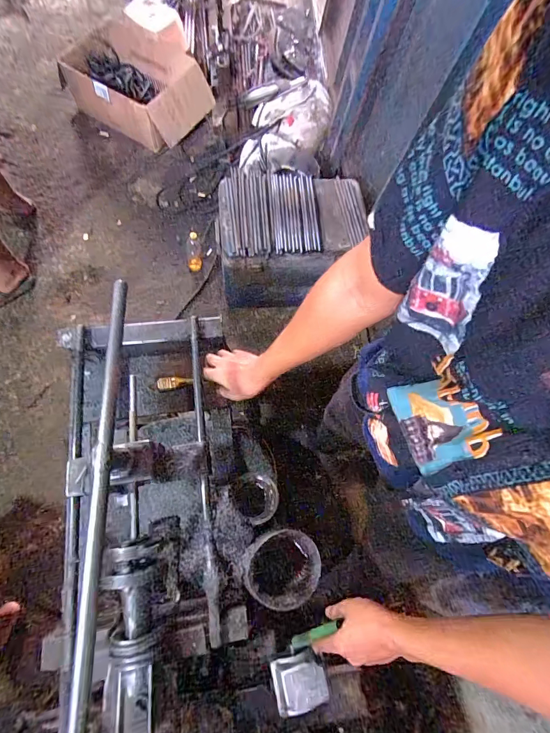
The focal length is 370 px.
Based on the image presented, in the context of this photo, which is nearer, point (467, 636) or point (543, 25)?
point (543, 25)

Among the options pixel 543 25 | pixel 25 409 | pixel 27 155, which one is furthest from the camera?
pixel 27 155

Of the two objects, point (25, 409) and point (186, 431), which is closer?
point (186, 431)

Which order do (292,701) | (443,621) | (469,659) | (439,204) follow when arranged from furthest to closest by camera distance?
1. (292,701)
2. (443,621)
3. (469,659)
4. (439,204)

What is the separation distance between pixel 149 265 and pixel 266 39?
1502mm

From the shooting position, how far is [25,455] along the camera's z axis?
1.24m

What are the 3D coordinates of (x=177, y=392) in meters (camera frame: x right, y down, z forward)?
(-0.193, 0.049, 0.708)

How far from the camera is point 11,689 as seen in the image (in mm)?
1030

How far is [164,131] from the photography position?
1641 mm

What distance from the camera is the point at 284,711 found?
1.837 ft

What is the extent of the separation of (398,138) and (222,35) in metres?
1.16

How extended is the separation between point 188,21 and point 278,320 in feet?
5.61

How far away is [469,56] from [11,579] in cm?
191.1

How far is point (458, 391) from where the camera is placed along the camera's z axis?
1.029ft

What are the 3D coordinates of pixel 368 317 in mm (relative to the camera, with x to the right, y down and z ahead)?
(105, -58, 426)

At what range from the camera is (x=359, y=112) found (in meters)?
1.34

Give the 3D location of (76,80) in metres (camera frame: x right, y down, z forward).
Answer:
(-0.882, -1.265, 1.547)

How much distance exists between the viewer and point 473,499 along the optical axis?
34.4 centimetres

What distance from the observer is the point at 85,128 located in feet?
5.43

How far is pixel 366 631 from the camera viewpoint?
19.06 inches

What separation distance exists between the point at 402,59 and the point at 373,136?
22.6cm

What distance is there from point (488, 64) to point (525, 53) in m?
0.02
